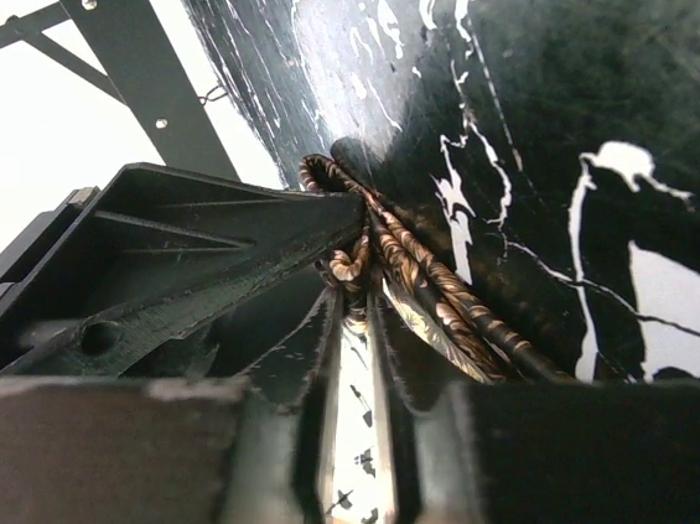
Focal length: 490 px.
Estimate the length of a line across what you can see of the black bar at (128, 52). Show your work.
True size ≈ 4.8 cm
Edges: (104, 68), (162, 31)
Size in pixels = √((162 - 104)² + (68 - 31)²) = 69 px
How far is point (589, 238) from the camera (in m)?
0.063
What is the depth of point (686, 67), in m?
0.040
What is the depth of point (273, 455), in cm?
5.2
